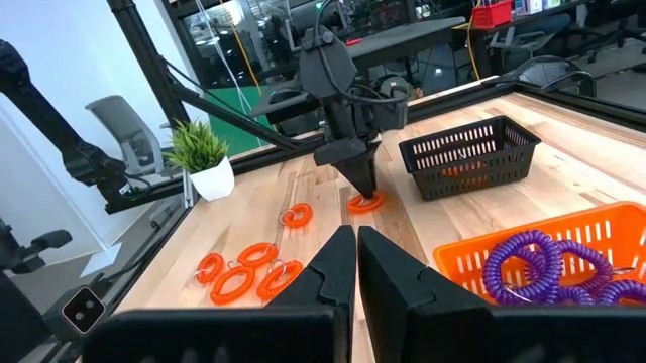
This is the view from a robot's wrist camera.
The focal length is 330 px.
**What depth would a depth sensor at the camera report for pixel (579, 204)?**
34.2cm.

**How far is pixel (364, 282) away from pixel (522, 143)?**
40.9cm.

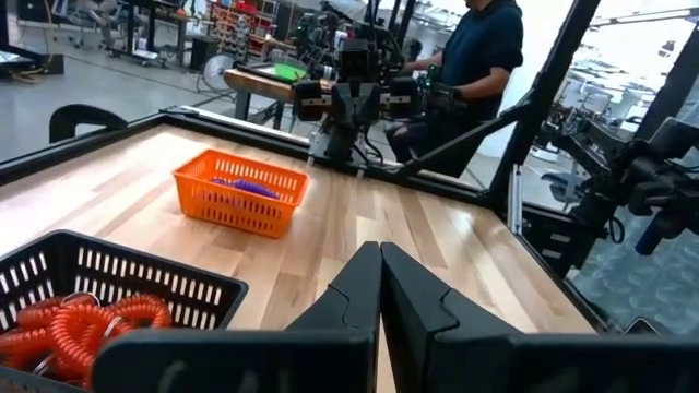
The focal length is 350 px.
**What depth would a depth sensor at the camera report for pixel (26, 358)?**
20.6cm.

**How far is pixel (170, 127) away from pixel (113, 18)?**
509.4cm.

